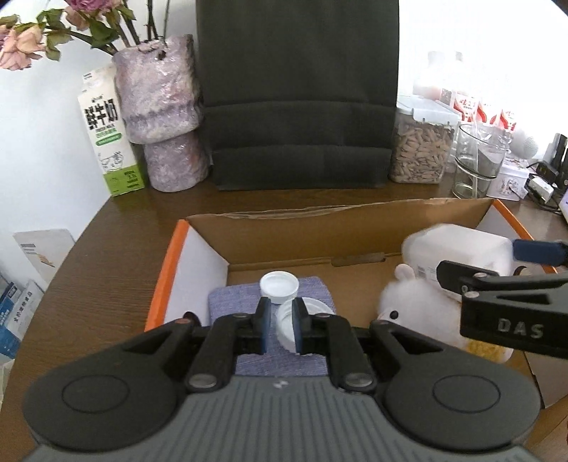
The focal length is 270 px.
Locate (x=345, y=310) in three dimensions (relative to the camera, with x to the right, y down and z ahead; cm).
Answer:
(5.6, 6.4, 22.5)

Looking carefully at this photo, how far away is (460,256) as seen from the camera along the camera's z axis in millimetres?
172

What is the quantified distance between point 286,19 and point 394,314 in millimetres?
335

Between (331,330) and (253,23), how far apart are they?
336 millimetres

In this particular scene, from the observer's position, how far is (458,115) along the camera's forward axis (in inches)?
11.68

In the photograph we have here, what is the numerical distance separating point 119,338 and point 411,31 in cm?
58.6

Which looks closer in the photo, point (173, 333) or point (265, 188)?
point (173, 333)

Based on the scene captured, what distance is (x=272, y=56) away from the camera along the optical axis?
272 mm

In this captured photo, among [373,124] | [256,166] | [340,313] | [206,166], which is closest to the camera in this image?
[340,313]

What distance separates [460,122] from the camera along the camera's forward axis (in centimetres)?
30.3

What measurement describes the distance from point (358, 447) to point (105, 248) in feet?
1.25

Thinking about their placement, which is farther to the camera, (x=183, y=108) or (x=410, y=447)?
(x=183, y=108)

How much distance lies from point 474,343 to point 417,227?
0.14 metres

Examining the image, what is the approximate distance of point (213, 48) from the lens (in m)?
0.26

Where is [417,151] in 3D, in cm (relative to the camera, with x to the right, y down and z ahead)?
(20.1, -12.7, 34.2)

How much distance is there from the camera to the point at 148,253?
0.983 ft

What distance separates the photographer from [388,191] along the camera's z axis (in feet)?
1.23

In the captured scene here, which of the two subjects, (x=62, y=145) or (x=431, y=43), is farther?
(x=62, y=145)

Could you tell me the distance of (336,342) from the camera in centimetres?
8.2

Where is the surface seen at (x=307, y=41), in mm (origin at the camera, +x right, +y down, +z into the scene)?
(31, -238, 256)

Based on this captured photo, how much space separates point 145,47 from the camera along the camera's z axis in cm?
23.9

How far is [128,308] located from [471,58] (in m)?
0.64

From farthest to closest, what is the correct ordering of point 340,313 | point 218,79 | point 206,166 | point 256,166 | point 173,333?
point 206,166, point 256,166, point 218,79, point 340,313, point 173,333
